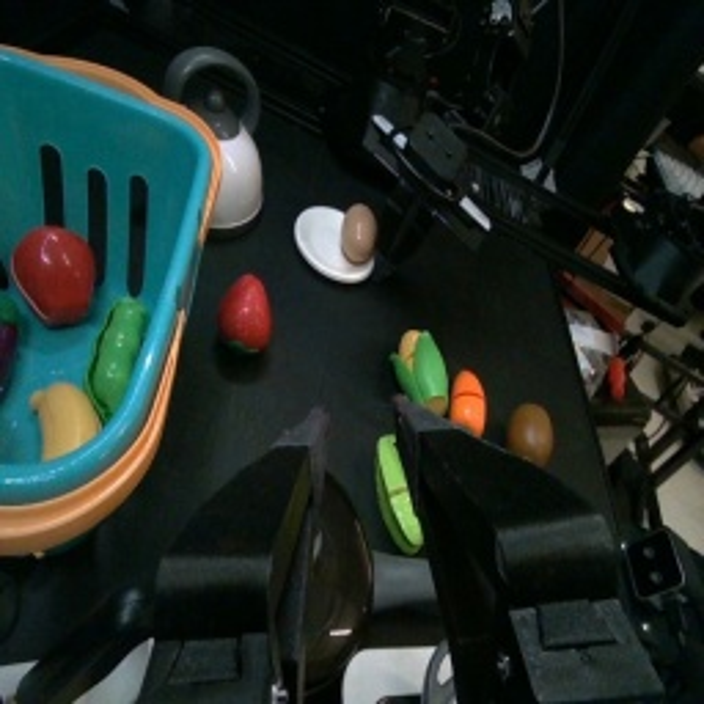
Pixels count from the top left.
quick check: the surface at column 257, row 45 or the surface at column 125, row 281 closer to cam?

The surface at column 125, row 281

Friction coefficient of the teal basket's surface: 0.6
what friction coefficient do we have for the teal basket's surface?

0.6

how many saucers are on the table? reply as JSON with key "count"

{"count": 1}

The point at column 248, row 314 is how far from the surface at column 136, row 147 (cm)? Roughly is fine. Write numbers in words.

Thirteen centimetres

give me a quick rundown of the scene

A gripper is over a black table scattered with toy food, including corn, a green pod-like piece and something red. A teal and orange basket on the left already holds some toy produce, and a small kettle stands behind it. Dark equipment and clutter fill the background.

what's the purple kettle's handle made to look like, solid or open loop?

Open loop, but the kettle is white and grey, not purple.

